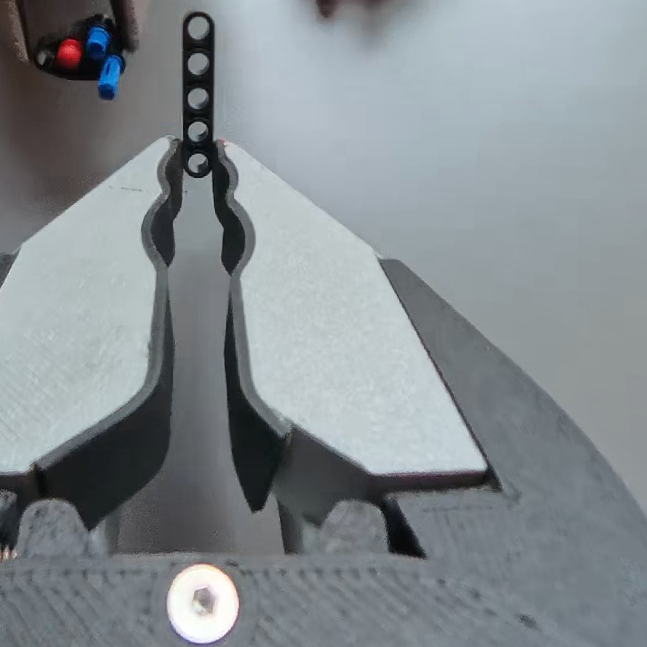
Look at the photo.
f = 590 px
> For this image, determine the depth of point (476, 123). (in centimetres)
Estimated at 17.9 cm.
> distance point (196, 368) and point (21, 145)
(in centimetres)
Close to 9.6 cm.
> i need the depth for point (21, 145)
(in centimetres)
About 17.3 cm from the camera.
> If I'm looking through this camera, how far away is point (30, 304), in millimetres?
Point (30, 304) sits about 80 mm away.
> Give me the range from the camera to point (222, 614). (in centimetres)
Looks like 5.7 cm.
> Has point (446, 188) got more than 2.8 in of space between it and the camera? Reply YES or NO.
YES
